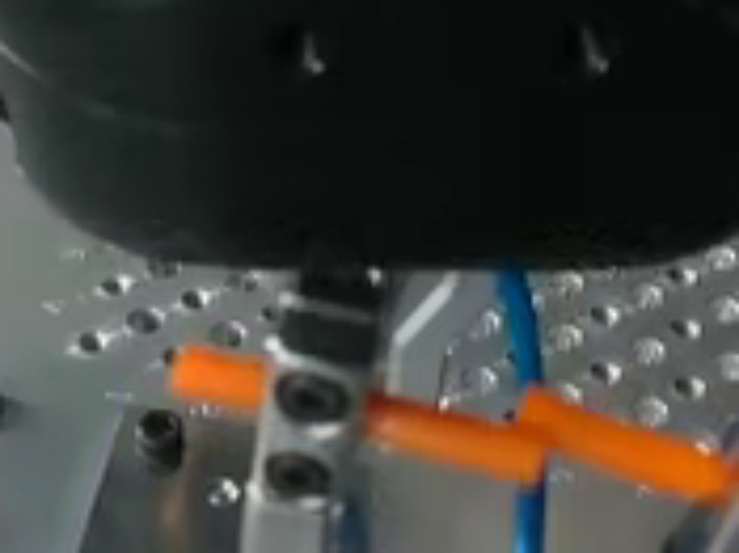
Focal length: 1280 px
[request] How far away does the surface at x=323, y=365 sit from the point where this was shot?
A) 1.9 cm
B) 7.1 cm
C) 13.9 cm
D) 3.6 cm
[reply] B
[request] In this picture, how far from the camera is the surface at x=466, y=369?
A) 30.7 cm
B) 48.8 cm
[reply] A
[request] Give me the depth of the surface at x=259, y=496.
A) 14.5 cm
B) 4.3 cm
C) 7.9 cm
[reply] C
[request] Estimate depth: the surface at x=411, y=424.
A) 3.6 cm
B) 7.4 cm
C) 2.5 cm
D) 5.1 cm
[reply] B
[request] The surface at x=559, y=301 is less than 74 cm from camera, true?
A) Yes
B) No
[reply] A
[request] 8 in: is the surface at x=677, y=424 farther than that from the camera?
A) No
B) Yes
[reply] B
